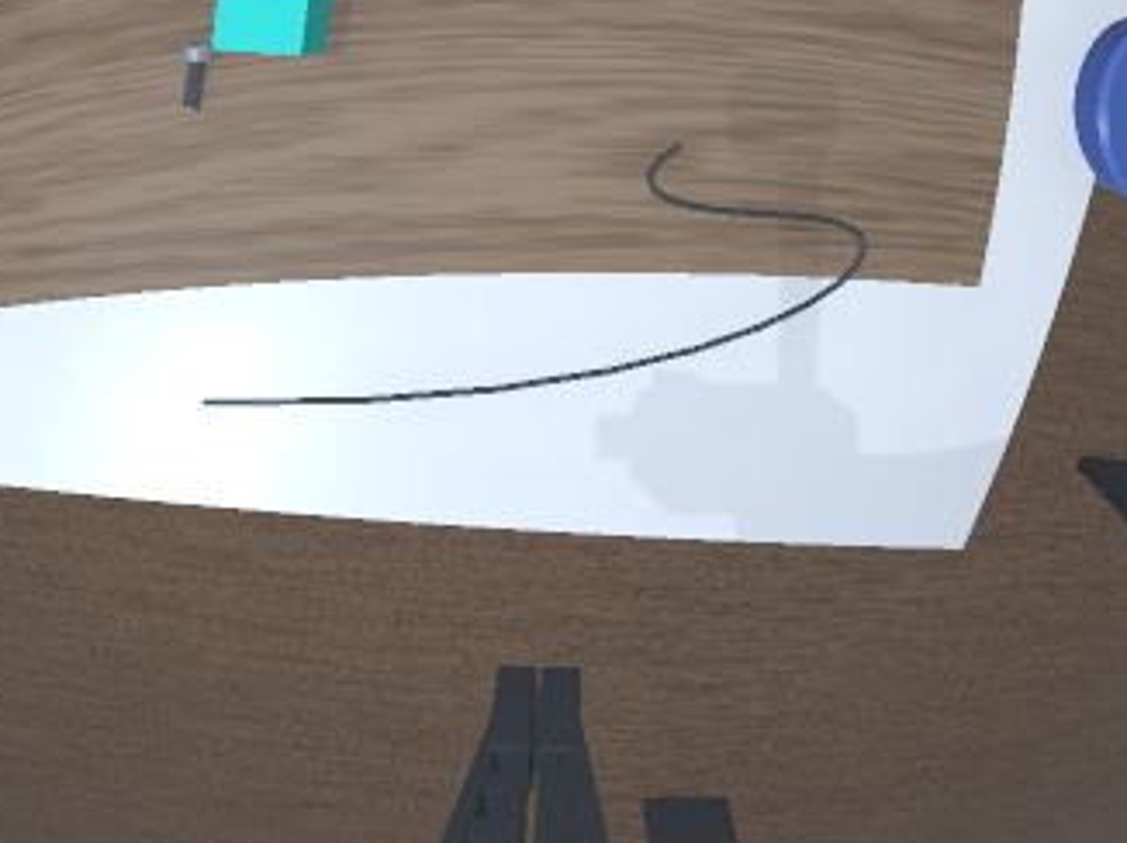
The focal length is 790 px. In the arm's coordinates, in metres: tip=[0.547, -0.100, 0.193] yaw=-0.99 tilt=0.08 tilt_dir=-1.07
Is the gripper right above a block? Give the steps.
Block: at (274, 5)
Going straight down, the gripper lands at: (533, 298)
Gap right in the picture ≈ -0.085 m
Gap up in the picture ≈ 0.125 m
Picture right, in the arm's axes = (cos(yaw), sin(yaw)) = (cos(-0.99), sin(-0.99)) = (0.549, -0.836)
Picture up, in the arm's axes = (-sin(yaw), cos(yaw)) = (0.836, 0.549)
Move = gap right × picture right + gap up × picture up = -0.085 × (0.549, -0.836) + 0.125 × (0.836, 0.549) = (0.058, 0.140) m
New position = tip + move = (0.547, -0.100) + (0.058, 0.140) = (0.605, 0.040) m
Length of the move = √(0.058² + 0.140²) = 0.152 m
Lined up (within 0.02 m)? 0.152 ≥ 0.02, so no
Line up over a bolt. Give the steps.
Bolt: at (195, 74)
Going straight down, the gripper lands at: (533, 298)
Gap right in the picture ≈ -0.129 m
Gap up in the picture ≈ 0.105 m
Picture right, in the arm's axes = (cos(yaw), sin(yaw)) = (cos(-0.99), sin(-0.99)) = (0.549, -0.836)
Picture up, in the arm's axes = (-sin(yaw), cos(yaw)) = (0.836, 0.549)
Move = gap right × picture right + gap up × picture up = -0.129 × (0.549, -0.836) + 0.105 × (0.836, 0.549) = (0.017, 0.165) m
New position = tip + move = (0.547, -0.100) + (0.017, 0.165) = (0.564, 0.065) m
Length of the move = √(0.017² + 0.165²) = 0.166 m
Already lined up (within 0.02 m)? 0.166 ≥ 0.02, so no
